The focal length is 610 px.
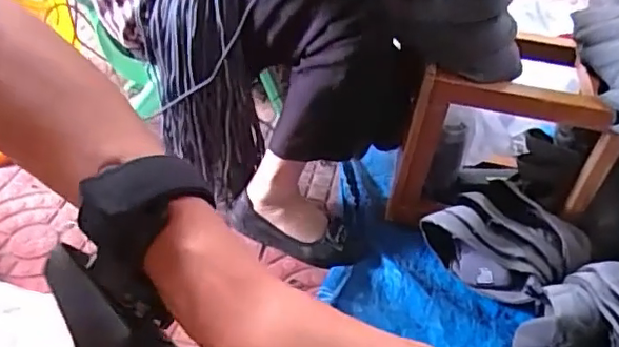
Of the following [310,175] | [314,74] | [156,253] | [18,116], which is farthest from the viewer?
[310,175]

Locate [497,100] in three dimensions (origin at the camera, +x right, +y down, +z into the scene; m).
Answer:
(0.270, -0.105, 0.881)

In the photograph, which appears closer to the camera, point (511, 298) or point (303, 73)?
point (303, 73)

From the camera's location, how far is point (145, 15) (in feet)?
2.826

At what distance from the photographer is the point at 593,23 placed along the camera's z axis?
2.963 feet

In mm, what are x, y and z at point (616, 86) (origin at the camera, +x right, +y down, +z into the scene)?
(418, -118, 836)

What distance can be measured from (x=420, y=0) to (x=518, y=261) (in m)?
0.401

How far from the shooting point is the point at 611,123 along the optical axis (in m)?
0.880

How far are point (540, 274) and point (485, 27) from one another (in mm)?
372

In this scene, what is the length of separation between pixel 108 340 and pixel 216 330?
60 mm

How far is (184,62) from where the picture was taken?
0.879 metres

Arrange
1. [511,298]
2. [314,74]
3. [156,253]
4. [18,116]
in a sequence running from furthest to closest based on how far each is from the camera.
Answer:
[511,298], [314,74], [18,116], [156,253]

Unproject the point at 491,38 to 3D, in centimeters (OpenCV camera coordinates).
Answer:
(26.6, -19.8, 89.9)

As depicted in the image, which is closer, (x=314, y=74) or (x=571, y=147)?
(x=314, y=74)

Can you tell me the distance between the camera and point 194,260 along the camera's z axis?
21.4cm

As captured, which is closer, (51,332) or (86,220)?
(86,220)

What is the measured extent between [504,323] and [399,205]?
260 mm

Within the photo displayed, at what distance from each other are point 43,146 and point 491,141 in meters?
0.952

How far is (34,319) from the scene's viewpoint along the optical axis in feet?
2.827

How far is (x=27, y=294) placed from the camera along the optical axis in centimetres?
86.6

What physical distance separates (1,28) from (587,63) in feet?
2.735

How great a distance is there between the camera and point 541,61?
3.314 feet

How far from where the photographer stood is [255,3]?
800 mm
